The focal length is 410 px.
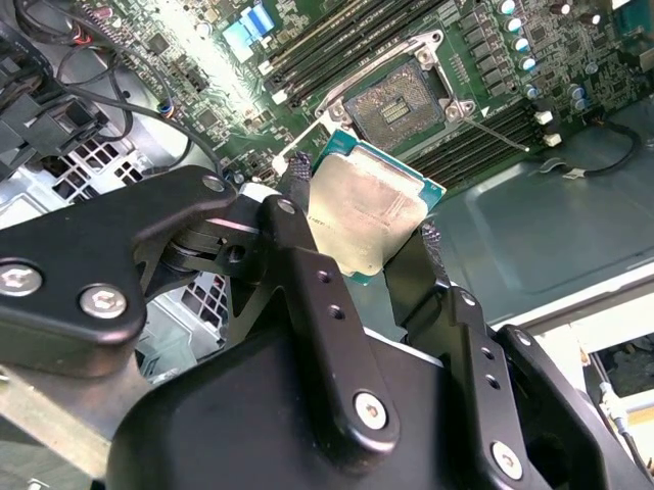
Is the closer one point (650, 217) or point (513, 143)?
point (650, 217)

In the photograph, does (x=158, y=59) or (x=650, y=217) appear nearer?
(x=650, y=217)

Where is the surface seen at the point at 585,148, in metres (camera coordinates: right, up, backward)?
(0.188, 0.068, -0.290)

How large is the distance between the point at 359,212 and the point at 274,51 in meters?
0.188

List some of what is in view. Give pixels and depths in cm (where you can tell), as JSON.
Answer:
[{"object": "cpu", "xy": [368, 215], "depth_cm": 14.3}, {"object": "thin wire lever", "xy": [501, 137]}]

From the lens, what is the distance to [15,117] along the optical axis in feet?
0.766

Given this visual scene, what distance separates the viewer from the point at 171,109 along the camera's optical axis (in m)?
0.287

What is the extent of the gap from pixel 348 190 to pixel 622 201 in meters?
0.197

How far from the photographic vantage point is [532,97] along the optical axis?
285 millimetres

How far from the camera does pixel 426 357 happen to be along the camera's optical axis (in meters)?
0.095

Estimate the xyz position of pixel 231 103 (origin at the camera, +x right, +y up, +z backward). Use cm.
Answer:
(-7.0, 10.4, -30.1)

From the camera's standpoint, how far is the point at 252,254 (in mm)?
111

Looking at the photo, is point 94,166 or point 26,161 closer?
point 26,161

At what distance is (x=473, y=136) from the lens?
1.007 ft

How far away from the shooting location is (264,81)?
0.286 m

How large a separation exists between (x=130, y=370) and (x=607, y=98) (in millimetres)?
348

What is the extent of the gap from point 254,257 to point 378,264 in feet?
0.186

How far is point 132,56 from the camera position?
0.284 meters
